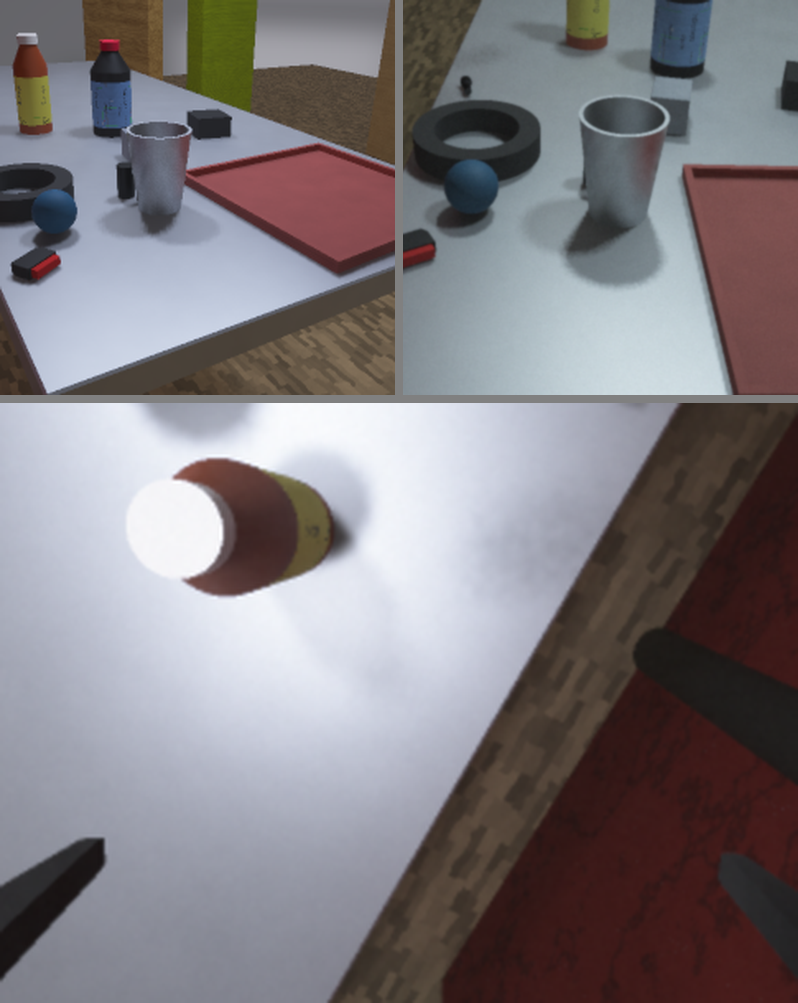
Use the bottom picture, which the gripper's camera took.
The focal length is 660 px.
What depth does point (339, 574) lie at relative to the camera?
13.91 inches

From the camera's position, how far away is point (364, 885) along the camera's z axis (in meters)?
0.402

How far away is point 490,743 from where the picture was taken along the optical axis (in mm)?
1135

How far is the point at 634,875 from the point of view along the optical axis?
786 mm

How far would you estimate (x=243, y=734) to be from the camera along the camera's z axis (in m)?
0.381

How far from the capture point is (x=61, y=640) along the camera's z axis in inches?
14.70

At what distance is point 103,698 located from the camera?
15.00 inches

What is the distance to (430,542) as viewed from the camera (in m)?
0.345
